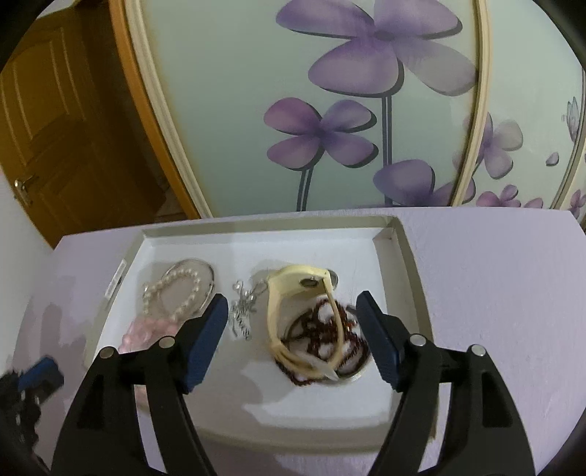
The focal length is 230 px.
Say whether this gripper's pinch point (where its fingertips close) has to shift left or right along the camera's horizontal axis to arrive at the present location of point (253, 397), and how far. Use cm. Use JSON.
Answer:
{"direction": "left", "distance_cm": 2.9}

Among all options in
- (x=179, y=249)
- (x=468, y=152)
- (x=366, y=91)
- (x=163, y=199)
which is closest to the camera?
(x=179, y=249)

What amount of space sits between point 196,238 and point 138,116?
191.9 cm

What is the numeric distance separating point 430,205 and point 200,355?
74.1cm

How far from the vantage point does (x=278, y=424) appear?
115 millimetres

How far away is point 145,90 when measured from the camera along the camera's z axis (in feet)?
1.270

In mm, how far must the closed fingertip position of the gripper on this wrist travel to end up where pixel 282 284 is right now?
34

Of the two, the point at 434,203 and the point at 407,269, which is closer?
the point at 407,269

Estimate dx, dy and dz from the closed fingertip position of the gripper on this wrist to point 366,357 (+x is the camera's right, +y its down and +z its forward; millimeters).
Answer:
(52, 48, 9)

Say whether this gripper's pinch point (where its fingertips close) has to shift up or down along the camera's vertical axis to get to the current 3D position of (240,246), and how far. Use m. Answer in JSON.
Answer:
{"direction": "up", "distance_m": 0.028}

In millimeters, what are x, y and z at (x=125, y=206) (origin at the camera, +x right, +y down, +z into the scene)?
(-1207, -227, 1296)

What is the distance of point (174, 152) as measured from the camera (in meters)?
0.526

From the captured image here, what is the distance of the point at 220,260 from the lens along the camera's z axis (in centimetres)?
22.0

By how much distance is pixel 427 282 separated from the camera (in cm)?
17.3

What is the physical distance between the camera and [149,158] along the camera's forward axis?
1.575 m

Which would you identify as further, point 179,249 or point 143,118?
point 143,118

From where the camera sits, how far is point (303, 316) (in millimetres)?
167

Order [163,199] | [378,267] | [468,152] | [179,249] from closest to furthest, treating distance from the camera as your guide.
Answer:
[378,267] < [179,249] < [468,152] < [163,199]

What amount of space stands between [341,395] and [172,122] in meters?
0.634

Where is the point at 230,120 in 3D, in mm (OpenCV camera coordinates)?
(-150, -284, 479)

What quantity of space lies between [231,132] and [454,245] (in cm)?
52.5

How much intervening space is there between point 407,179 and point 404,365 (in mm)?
612

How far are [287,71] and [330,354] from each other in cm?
50.4

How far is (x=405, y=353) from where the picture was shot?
0.226ft

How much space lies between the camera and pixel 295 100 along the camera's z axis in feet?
1.441

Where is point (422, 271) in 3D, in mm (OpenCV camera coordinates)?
(119, 31, 181)

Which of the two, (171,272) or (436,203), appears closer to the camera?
(171,272)
